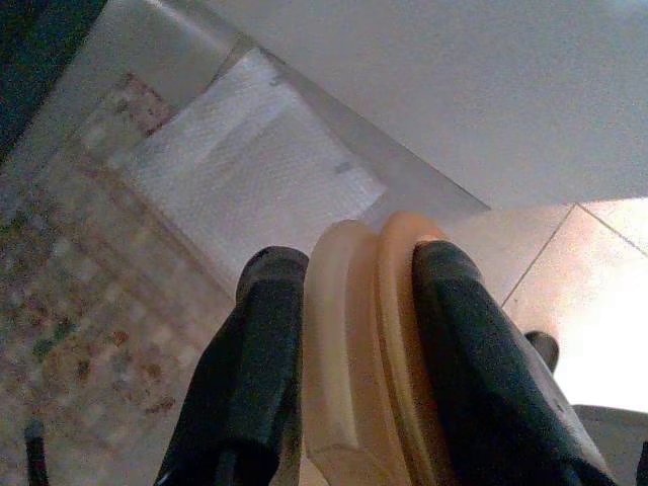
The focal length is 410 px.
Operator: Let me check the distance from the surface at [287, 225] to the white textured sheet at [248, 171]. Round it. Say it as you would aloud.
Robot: ten centimetres
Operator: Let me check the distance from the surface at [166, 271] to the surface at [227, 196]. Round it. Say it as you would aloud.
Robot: fifteen centimetres
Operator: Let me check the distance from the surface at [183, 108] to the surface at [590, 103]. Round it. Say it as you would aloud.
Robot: fifty-six centimetres
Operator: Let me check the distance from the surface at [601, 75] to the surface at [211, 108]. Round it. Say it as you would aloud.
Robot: fifty-four centimetres
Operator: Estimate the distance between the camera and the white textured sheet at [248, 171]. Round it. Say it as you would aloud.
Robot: sixty-four centimetres
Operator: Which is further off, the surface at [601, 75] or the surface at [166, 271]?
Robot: the surface at [166, 271]
